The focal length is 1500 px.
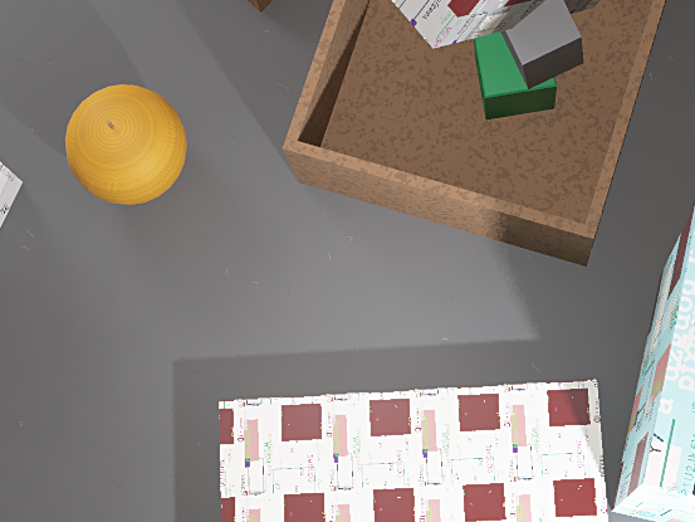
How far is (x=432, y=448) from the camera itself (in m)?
0.932

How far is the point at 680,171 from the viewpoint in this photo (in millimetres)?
982

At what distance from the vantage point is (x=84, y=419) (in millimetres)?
984

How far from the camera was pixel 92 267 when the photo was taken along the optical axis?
3.303ft

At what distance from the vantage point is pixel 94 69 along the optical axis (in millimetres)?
1039

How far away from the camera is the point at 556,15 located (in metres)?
0.898

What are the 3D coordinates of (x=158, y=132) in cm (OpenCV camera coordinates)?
(-11.9, -8.1, 95.7)

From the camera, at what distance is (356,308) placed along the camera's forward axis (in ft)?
3.224

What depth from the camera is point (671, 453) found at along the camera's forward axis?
29.25 inches

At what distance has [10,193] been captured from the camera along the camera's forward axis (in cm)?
101.3
